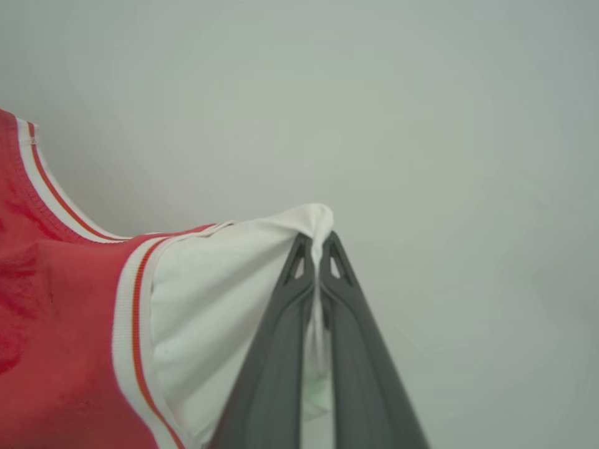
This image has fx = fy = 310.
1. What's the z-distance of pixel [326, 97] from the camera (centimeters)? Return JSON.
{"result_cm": 29.2}
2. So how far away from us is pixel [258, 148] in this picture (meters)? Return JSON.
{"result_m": 0.339}
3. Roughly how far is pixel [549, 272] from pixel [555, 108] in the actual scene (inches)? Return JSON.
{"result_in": 6.3}
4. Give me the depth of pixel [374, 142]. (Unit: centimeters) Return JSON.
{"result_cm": 29.3}
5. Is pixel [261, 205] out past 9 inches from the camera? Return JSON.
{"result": true}
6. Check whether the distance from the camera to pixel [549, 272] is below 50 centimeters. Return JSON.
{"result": true}
